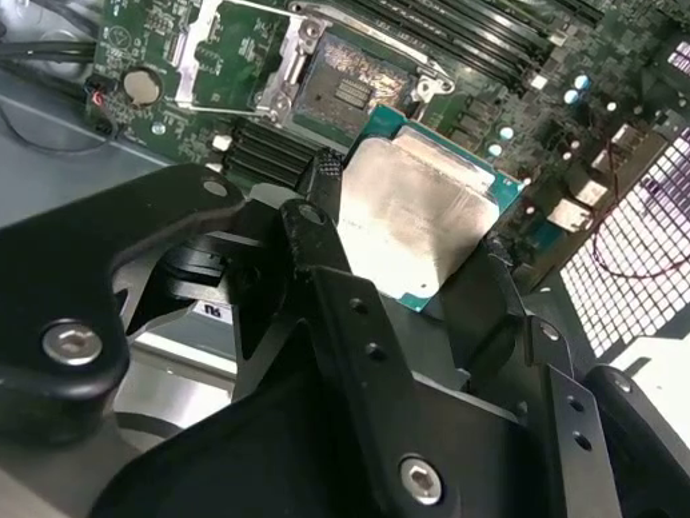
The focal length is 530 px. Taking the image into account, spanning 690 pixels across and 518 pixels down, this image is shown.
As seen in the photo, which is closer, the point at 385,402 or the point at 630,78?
the point at 385,402

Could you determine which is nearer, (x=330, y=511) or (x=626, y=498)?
(x=330, y=511)

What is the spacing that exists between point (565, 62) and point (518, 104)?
0.034 m

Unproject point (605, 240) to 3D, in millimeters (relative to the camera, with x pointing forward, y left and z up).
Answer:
(301, -151, 11)

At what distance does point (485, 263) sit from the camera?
0.138 metres

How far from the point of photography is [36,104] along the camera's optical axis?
1.065ft

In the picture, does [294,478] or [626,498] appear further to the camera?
[626,498]

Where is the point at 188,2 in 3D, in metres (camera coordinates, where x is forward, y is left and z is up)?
(0.286, 0.084, 0.139)

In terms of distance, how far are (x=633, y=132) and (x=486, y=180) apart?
0.687 ft

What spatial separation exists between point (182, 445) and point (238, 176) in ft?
0.968

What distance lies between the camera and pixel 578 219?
31.8 cm

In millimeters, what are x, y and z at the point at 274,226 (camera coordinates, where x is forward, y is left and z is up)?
(111, 15, 7)

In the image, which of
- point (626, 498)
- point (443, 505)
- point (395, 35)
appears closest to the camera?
point (443, 505)

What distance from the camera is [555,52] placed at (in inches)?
11.06

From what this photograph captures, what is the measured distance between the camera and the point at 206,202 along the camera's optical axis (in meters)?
0.099

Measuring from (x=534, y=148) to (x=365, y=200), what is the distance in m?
0.221

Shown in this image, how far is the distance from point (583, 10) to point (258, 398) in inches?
11.02

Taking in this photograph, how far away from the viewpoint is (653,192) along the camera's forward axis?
278mm

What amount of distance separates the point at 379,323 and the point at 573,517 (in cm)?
3.8

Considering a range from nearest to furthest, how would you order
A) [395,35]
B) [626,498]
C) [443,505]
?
[443,505]
[626,498]
[395,35]

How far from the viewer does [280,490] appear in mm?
63

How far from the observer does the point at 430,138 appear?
142mm

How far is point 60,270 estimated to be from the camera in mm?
71
